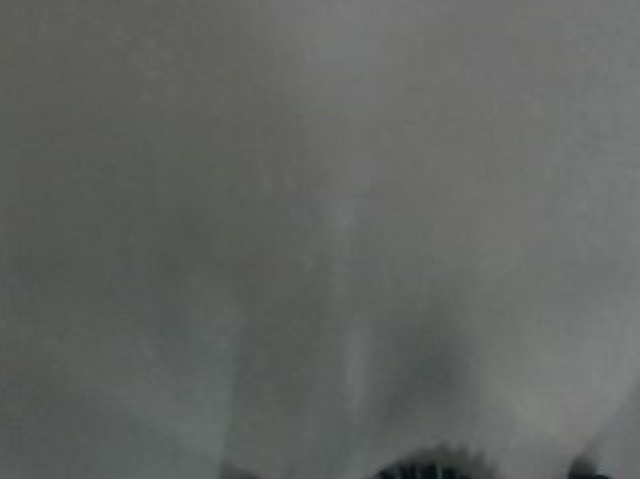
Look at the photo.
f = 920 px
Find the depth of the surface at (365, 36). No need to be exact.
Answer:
about 0.12 m
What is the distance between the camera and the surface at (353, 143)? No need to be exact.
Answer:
about 0.12 m
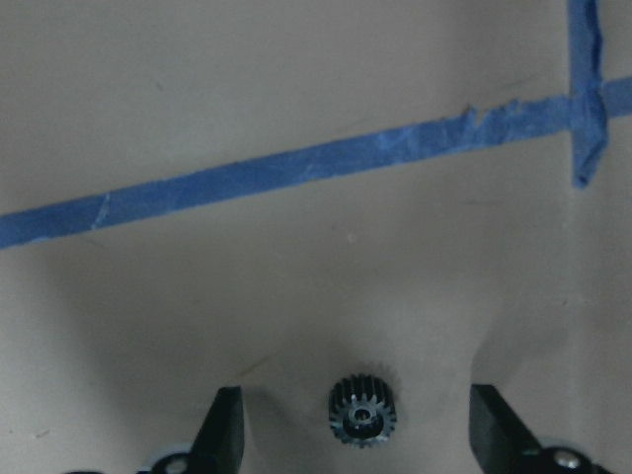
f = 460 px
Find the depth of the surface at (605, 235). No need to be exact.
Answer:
about 0.13 m
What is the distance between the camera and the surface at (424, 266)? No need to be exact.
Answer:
about 0.14 m
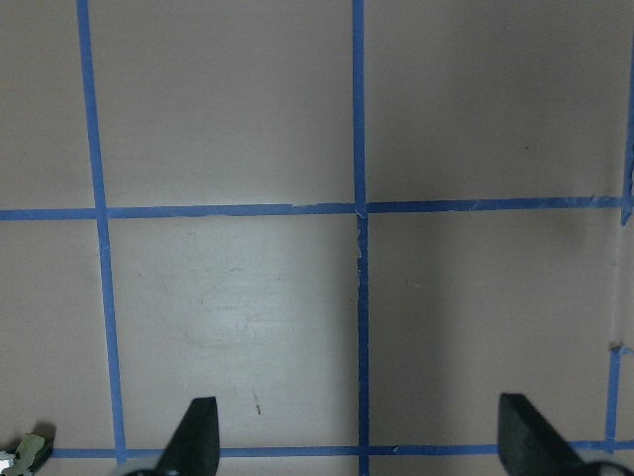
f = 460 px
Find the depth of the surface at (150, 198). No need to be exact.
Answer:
about 0.42 m
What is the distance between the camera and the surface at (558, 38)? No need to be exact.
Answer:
about 0.40 m
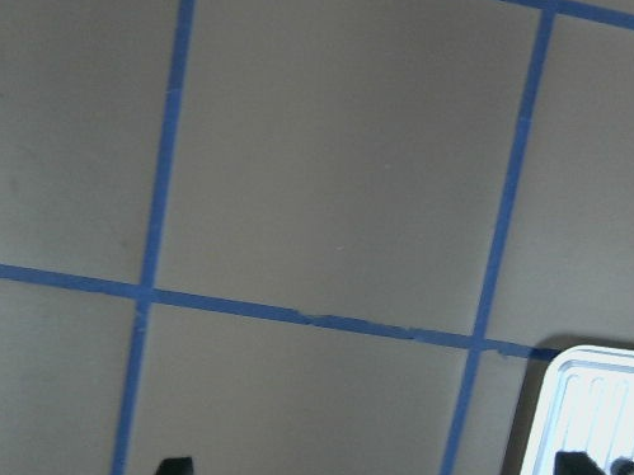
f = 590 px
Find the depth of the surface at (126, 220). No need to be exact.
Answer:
about 0.40 m
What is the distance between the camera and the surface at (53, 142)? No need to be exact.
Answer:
about 0.39 m
